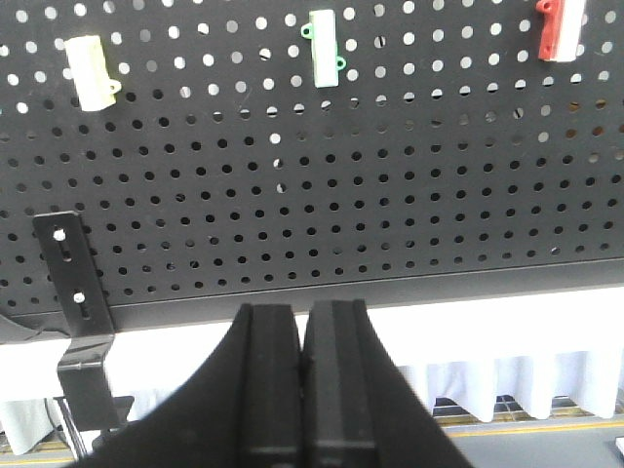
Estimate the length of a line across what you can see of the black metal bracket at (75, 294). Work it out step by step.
True size ~ 15.0 cm
Opposite edges: (61, 213), (99, 429)
Apparent size = sqrt((99 - 61)**2 + (429 - 213)**2) = 219 px
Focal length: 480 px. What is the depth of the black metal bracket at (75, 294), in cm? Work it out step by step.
Depth = focal length * true size / apparent size = 480 * 15.0 / 219 = 32.9 cm
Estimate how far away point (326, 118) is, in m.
0.287
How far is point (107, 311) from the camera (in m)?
0.333
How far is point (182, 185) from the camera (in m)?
0.300
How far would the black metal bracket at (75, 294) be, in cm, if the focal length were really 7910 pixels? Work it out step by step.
Depth = focal length * true size / apparent size = 7910 * 15.0 / 219 = 541.8 cm
